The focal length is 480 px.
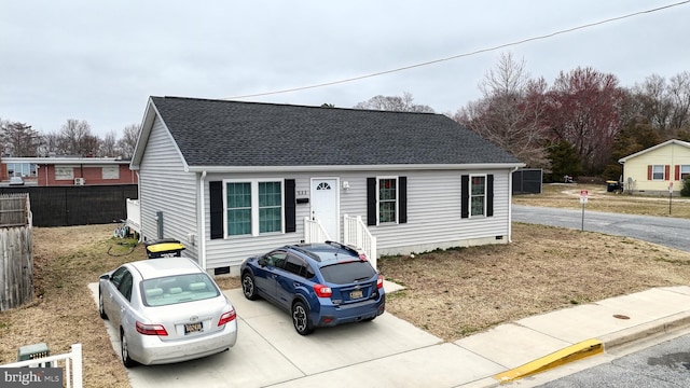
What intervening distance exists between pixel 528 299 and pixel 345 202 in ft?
19.9

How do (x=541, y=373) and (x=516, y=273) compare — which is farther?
(x=516, y=273)

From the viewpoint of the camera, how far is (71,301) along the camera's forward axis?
1059cm

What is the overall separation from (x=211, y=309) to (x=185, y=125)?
8.59 m

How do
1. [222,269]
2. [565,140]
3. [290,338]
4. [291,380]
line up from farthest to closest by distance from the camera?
[565,140], [222,269], [290,338], [291,380]

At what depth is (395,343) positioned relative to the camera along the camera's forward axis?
27.3ft

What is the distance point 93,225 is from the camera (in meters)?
24.1

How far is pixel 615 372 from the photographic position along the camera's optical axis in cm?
729

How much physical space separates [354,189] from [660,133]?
6004cm

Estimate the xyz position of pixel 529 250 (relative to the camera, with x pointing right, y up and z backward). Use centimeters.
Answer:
(657, -201, -1694)

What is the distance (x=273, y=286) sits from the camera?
964cm

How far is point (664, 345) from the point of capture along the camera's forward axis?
8.48 metres

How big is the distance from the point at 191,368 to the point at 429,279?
7193 millimetres

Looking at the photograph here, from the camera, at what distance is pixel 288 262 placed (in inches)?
369

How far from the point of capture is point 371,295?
8.55 meters

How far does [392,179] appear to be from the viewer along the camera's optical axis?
51.1 feet

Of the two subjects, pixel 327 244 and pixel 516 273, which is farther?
pixel 516 273

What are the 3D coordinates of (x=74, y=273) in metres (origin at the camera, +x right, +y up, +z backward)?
(-7.55, -2.22, -13.33)

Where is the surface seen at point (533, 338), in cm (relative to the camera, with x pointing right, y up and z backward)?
(336, -259, -850)

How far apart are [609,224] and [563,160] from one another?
37.1 meters

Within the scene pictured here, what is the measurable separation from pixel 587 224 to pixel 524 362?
19.0 m

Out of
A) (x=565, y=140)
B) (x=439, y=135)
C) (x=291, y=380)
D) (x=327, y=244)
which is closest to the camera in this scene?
(x=291, y=380)
